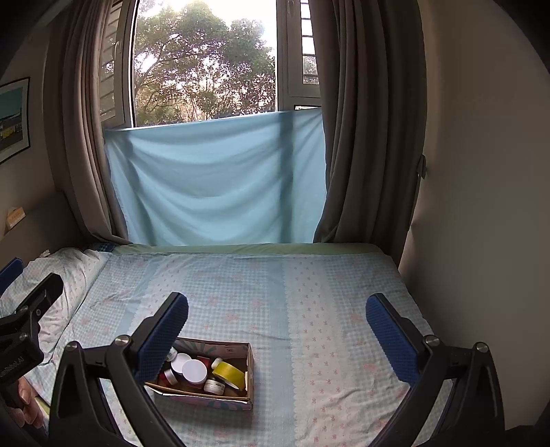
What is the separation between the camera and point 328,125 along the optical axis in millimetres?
792

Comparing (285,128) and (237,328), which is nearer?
(237,328)

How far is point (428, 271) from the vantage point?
787mm

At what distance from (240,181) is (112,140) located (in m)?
0.878

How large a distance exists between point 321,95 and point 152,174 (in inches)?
39.01

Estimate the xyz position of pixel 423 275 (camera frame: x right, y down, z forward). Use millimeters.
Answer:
(721, 196, 822)

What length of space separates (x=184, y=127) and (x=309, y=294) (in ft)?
3.300

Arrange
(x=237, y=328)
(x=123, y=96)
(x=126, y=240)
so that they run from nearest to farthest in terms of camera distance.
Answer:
(x=237, y=328) → (x=123, y=96) → (x=126, y=240)

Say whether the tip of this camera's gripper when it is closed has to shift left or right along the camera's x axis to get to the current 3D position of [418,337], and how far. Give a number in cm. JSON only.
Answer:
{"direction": "right", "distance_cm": 6.3}

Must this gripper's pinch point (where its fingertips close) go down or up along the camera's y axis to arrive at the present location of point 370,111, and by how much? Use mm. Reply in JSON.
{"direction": "up", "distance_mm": 537}

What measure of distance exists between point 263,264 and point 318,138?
26.60 inches

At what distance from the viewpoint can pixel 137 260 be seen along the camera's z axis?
36.31 inches

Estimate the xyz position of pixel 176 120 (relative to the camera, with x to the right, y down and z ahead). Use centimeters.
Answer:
(-53.4, -62.1, 92.3)

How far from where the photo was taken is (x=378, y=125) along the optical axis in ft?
2.355

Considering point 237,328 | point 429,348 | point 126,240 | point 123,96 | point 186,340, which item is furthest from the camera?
point 126,240

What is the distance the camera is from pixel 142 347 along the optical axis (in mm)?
65

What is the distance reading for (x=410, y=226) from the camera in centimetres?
94.9

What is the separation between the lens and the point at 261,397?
45.9 centimetres

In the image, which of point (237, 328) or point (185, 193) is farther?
point (185, 193)

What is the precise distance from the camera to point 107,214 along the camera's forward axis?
95.1cm

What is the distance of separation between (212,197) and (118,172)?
0.671 meters

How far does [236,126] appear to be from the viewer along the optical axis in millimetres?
936

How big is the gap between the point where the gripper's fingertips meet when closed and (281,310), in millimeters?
632

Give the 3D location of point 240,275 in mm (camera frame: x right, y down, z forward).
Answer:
(-147, 169, 867)

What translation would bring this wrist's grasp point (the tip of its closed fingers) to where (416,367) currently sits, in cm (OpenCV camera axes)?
(5.7, 1.7, -7.1)

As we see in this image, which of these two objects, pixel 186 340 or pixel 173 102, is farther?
pixel 173 102

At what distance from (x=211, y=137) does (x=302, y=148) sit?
1.536ft
